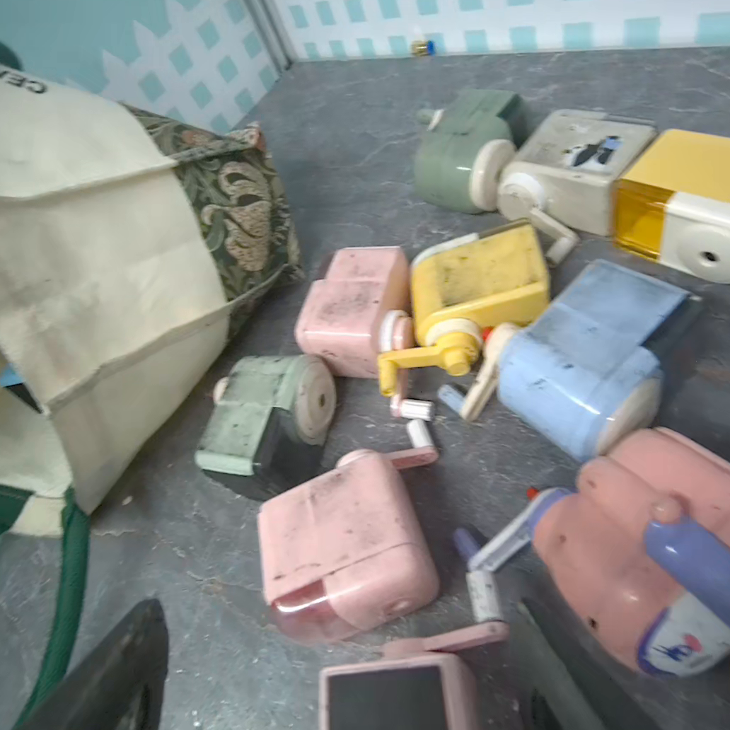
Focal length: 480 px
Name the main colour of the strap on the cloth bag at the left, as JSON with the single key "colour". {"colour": "green"}
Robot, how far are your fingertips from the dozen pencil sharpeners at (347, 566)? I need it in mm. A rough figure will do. about 151 millimetres
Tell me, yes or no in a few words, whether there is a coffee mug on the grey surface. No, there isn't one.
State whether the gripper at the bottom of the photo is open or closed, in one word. Open
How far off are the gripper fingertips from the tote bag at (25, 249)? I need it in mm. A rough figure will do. about 296 millimetres
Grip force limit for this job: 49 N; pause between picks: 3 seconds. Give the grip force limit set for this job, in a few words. 49 N
